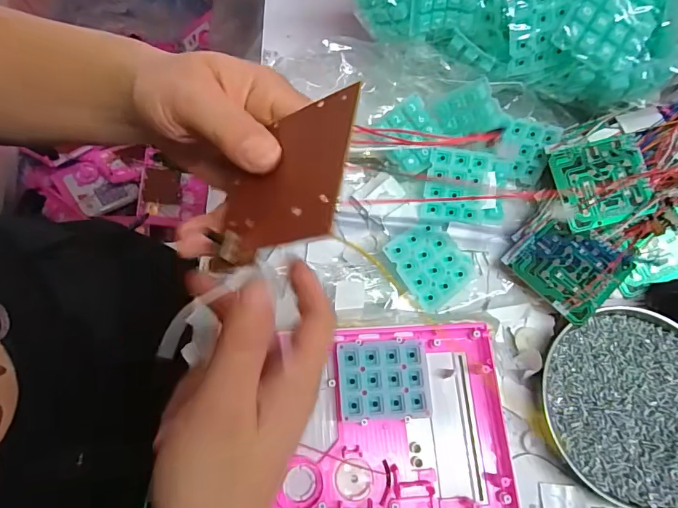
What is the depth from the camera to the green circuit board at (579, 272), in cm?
34.1
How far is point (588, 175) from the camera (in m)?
0.352
